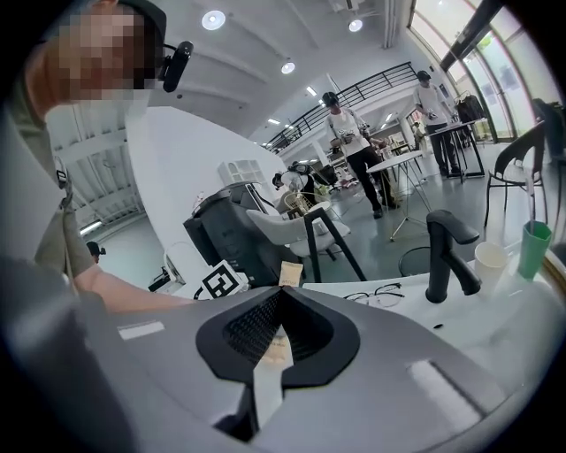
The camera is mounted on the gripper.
For this image, is the camera closer to pixel (217, 179) or not, when compared with pixel (228, 104)? Answer yes or no. -> yes
For this image, is the camera closer to pixel (384, 112) or not, when compared with pixel (344, 116)? Answer yes or no. -> no
For this image, is the camera closer to pixel (216, 142) or not, when compared with pixel (248, 126)? Answer yes or no. -> yes
Estimate the true distance between pixel (305, 142) and pixel (344, 116). Give it in metres. -> They're about 3.99 m apart.
Camera-to-pixel (305, 142) range? Give it in metres. -> I'd say 4.78 m.
What's the straight distance from pixel (217, 179) over to pixel (216, 142)? Give it in metres. -> That's roughly 0.98 m.
Straight-line distance, pixel (384, 112) to pixel (248, 126)? Give it in metres. -> About 5.54 m.
